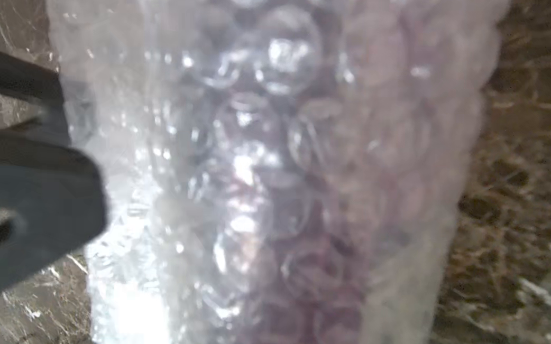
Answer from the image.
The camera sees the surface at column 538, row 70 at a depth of 76 mm.
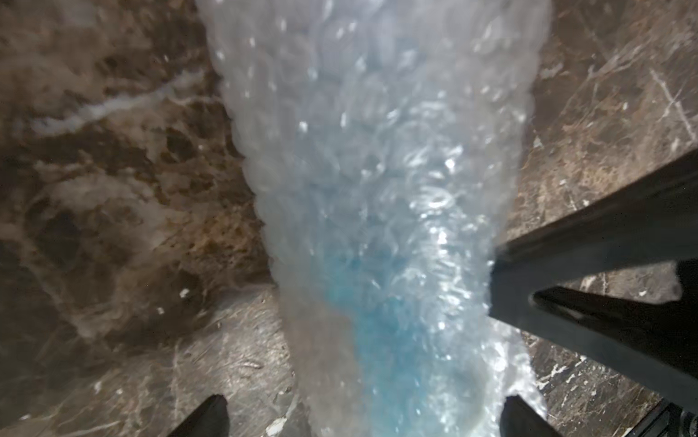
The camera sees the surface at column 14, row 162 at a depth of 91 mm.
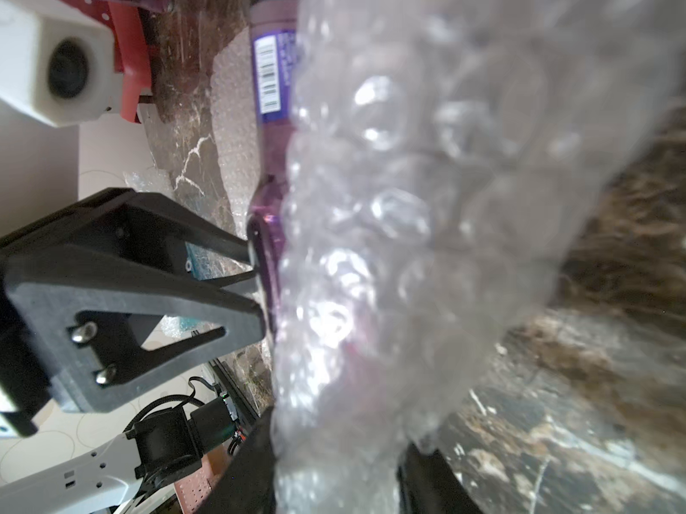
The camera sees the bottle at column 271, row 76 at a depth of 99 mm.
